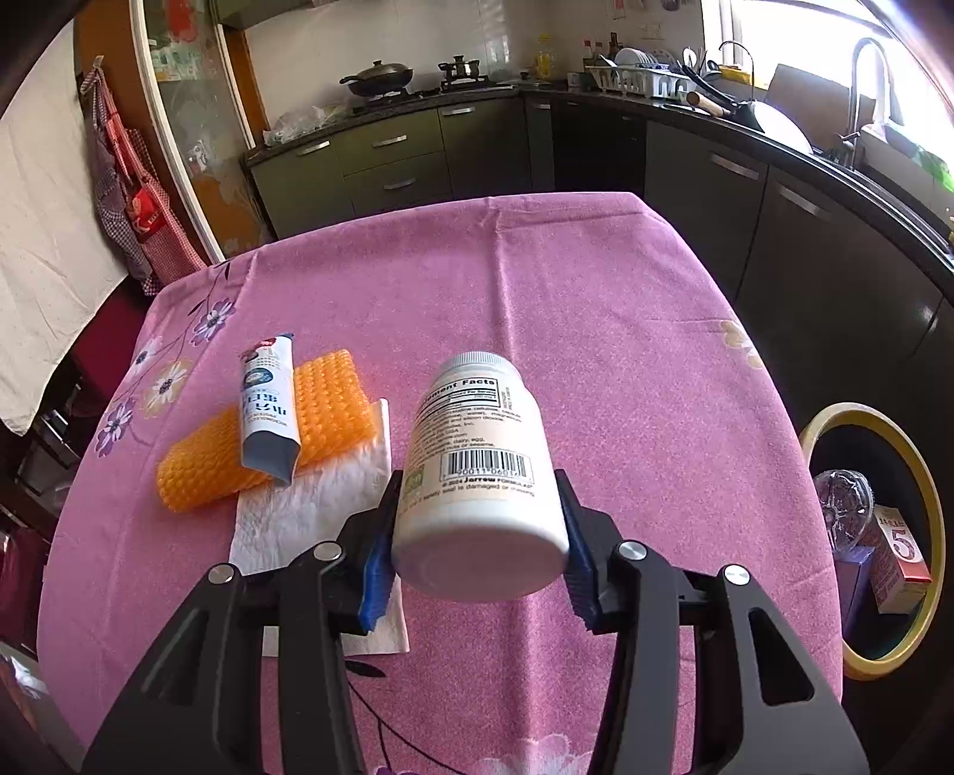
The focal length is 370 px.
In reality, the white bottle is 4.2 centimetres wide.
